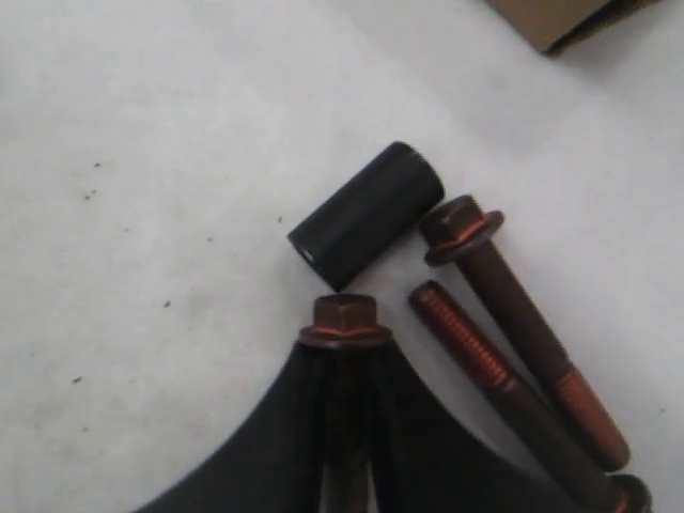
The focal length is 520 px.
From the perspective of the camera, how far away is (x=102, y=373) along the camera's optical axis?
0.383 feet

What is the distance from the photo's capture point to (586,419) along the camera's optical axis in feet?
0.396

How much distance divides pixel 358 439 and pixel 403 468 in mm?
39

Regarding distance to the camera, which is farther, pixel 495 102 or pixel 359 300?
pixel 495 102

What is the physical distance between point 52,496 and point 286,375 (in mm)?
63

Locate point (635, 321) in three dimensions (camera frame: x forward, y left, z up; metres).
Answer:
(0.133, -0.074, -0.022)

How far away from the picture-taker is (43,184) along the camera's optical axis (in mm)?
118

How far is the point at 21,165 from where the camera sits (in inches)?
4.63

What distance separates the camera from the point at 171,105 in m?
0.123

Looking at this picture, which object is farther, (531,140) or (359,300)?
(531,140)

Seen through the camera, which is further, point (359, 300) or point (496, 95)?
point (496, 95)

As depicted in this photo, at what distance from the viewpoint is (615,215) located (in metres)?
0.134

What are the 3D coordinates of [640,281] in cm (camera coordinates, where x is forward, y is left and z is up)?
(13.4, -7.6, -1.3)

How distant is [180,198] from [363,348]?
55 millimetres

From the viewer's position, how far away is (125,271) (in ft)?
0.390

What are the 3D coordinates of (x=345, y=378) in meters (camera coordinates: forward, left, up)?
(0.106, -0.001, -0.030)

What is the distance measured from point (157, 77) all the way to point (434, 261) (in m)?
0.077

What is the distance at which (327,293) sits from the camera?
0.406 feet

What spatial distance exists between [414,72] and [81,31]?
0.258ft

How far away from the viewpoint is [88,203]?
119 mm

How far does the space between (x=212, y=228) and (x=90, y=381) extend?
43mm
